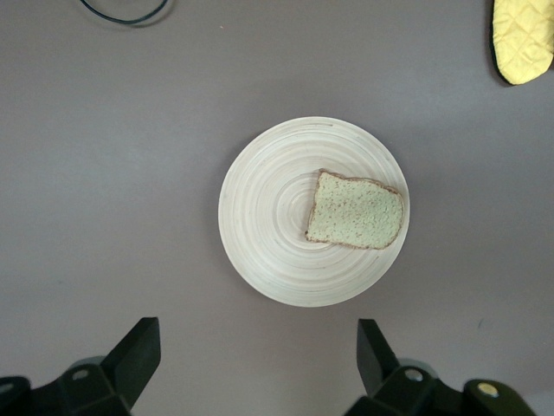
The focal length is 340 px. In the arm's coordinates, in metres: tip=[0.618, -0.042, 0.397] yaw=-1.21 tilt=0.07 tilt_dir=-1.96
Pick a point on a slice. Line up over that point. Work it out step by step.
Slice: pixel (357, 212)
Where the gripper would land: (261, 218)
Gap right in the picture: about 0.151 m
Gap up in the picture: about 0.008 m
Picture right, in the arm's axes = (cos(yaw), sin(yaw)) = (cos(-1.21), sin(-1.21)) = (0.353, -0.936)
Picture up, in the arm's axes = (-sin(yaw), cos(yaw)) = (0.936, 0.353)
Move = gap right * picture right + gap up * picture up = 0.151 * (0.353, -0.936) + 0.008 * (0.936, 0.353) = (0.061, -0.139) m
Target = tip + move = (0.618, -0.042) + (0.061, -0.139) = (0.679, -0.181) m
Distance to move = sqrt(0.061^2 + (-0.139)^2) = 0.152 m
Lined up already (within 0.02 m)? 0.152 >= 0.02, so no
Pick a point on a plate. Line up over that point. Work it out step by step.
Plate: pixel (266, 198)
Where the gripper would land: (261, 218)
Gap right in the picture: about 0.009 m
Gap up in the picture: about 0.032 m
Picture right, in the arm's axes = (cos(yaw), sin(yaw)) = (cos(-1.21), sin(-1.21)) = (0.353, -0.936)
Picture up, in the arm's axes = (-sin(yaw), cos(yaw)) = (0.936, 0.353)
Move = gap right * picture right + gap up * picture up = 0.009 * (0.353, -0.936) + 0.032 * (0.936, 0.353) = (0.033, 0.003) m
Target = tip + move = (0.618, -0.042) + (0.033, 0.003) = (0.651, -0.039) m
Distance to move = sqrt(0.033^2 + 0.003^2) = 0.033 m
Lined up already (within 0.02 m)? 0.033 >= 0.02, so no
